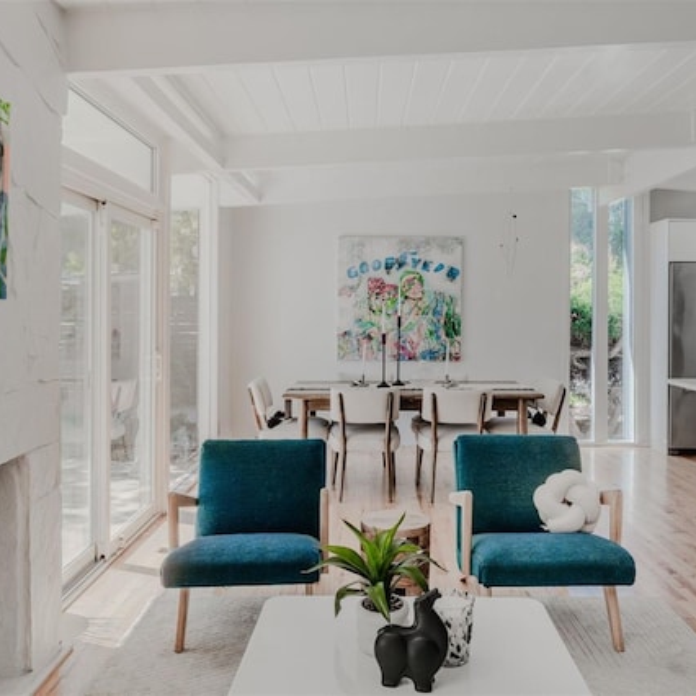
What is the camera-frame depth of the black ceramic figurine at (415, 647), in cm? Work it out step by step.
Opposite edges: (428, 591), (427, 693)
Actual size across the line of sight ≈ 25.3 cm
Size in pixels = √((428 − 427)² + (693 − 591)²) = 102 px
Focal length ≈ 750 px
Distance from the camera = focal length × actual size / size in pixels = 750 × 25.3 / 102 = 186.0 cm
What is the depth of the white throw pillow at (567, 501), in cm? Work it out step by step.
Opposite edges: (532, 500), (600, 500)
Actual size across the line of sight ≈ 28.1 cm
Size in pixels = 600 − 532 = 68 px
Distance from the camera = focal length × actual size / size in pixels = 750 × 28.1 / 68 = 309.9 cm
